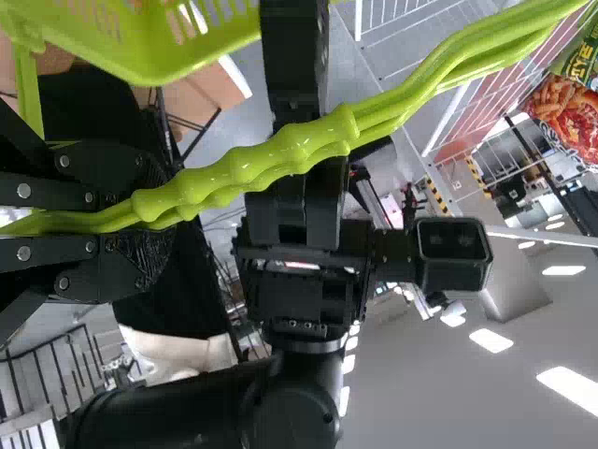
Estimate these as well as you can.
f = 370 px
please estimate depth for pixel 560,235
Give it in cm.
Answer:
Looks like 61.7 centimetres.
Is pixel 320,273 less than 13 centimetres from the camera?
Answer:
No
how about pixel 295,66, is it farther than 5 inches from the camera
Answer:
Yes
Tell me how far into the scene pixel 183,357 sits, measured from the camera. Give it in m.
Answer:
I'd say 1.057 metres.
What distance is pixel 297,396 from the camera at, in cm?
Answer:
Roughly 28.6 centimetres from the viewpoint.
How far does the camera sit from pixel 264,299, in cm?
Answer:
Looks like 29.5 centimetres.
